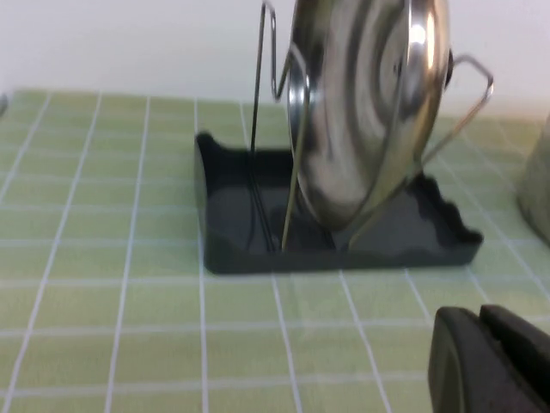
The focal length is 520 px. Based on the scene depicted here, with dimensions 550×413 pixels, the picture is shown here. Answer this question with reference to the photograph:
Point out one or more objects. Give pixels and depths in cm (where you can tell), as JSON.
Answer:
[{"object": "lid", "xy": [369, 113]}, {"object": "rack", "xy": [250, 233], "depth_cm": 42.1}]

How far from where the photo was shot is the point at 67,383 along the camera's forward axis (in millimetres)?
287

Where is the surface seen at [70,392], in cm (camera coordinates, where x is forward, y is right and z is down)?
(28.3, -10.9, 9.7)

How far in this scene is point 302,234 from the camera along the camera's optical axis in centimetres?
42.6

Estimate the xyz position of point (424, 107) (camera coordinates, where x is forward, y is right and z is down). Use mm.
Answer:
(278, 81, -57)

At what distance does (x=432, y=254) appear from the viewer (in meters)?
0.40

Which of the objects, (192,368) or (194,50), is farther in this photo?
(194,50)

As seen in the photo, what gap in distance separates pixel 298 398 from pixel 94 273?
16.5 cm

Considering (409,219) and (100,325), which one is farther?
(409,219)

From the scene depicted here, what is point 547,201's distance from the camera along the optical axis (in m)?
0.45

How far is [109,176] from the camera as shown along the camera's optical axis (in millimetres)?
465

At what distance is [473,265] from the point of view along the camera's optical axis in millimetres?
419

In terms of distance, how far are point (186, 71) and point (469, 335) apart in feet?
1.85

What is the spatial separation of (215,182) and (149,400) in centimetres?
23.4

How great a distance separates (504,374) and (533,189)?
442mm

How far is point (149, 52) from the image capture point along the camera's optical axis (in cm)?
59.2

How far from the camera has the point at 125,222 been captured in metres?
0.41

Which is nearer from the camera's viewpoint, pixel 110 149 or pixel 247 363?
pixel 247 363
